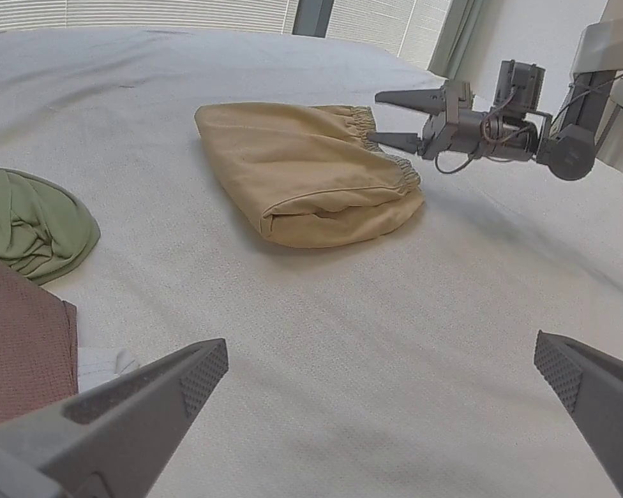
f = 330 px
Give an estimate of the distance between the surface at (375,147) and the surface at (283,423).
Approximately 35.1 centimetres.
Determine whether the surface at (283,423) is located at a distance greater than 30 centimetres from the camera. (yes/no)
No.
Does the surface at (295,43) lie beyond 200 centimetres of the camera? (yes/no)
No.
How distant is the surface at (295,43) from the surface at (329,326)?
Approximately 113.8 centimetres.
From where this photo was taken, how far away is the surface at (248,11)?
Approximately 116.7 centimetres.
